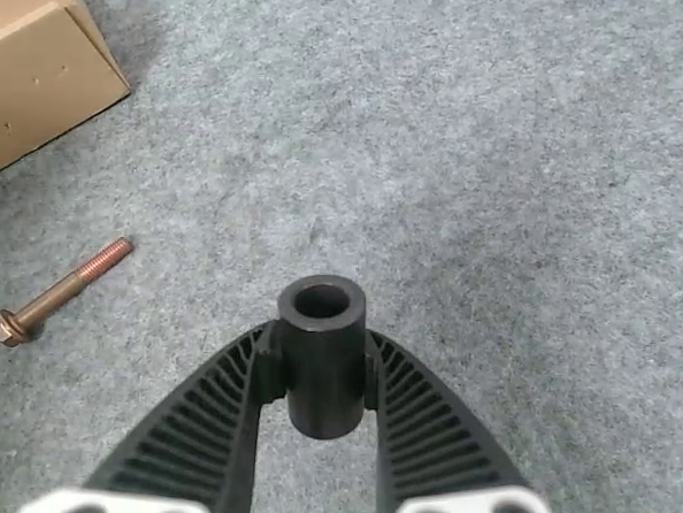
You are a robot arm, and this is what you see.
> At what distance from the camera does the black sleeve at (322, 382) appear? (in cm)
12.0 centimeters
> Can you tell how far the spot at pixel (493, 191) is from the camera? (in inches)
10.2 inches
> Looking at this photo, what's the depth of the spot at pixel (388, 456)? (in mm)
90 millimeters
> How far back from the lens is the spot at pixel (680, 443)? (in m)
0.200 meters
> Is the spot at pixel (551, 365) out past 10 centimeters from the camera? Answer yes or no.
yes
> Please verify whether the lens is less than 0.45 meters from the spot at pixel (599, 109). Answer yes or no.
yes
